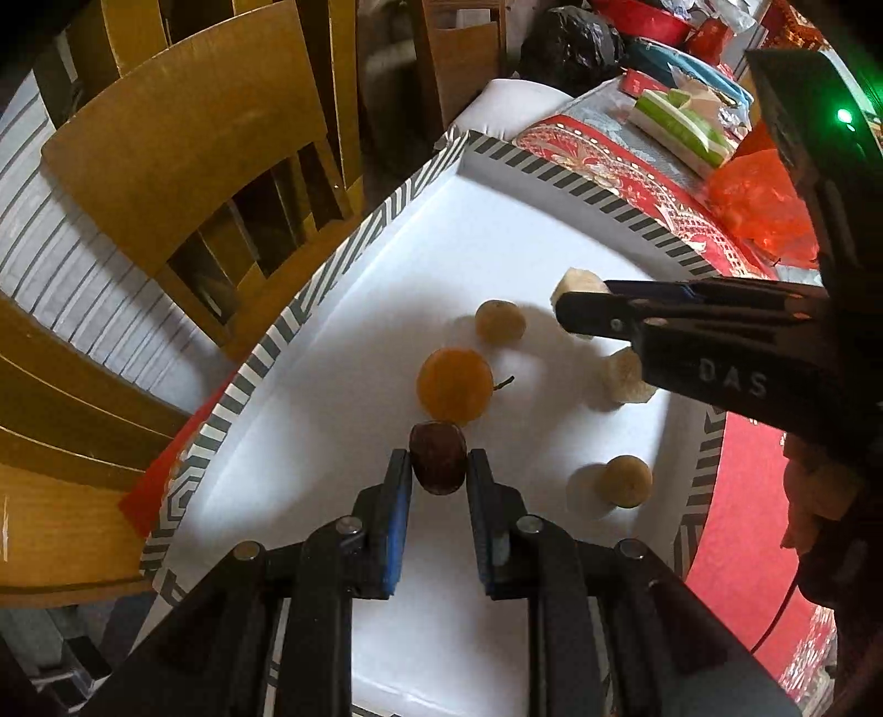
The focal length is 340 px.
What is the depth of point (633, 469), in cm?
14.0
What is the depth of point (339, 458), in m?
0.15
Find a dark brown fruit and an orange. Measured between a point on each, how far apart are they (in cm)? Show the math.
Dark brown fruit: at (436, 444), depth ≈ 11.8 cm
Orange: at (455, 381), depth ≈ 14.0 cm
Gap across the image ≈ 2.3 cm
Depth gap = 14.0 - 11.8 = 2.2 cm
Straight-line distance = sqrt(gap across the image^2 + depth gap^2) = sqrt(2.3^2 + 2.2^2) = 3.2 cm
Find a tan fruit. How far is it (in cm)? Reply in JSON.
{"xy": [627, 479], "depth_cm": 13.8}
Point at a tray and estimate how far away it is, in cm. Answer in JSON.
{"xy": [308, 424], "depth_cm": 15.4}
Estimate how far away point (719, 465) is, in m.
0.13
